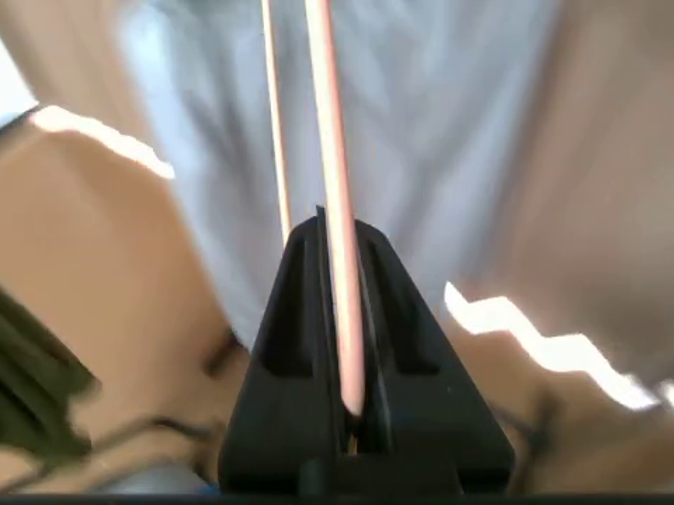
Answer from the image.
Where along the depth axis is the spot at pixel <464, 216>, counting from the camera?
67.6 centimetres.

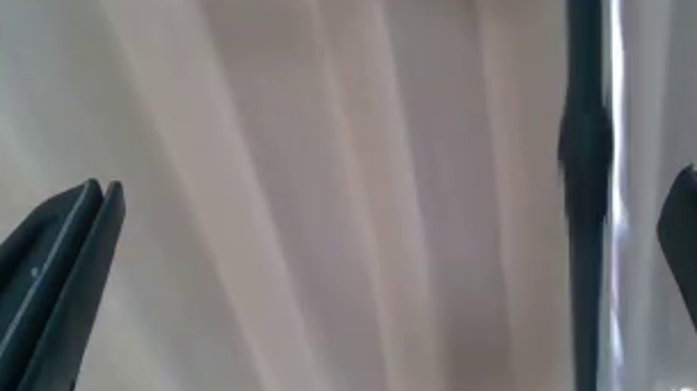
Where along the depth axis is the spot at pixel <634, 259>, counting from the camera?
87.1 centimetres.

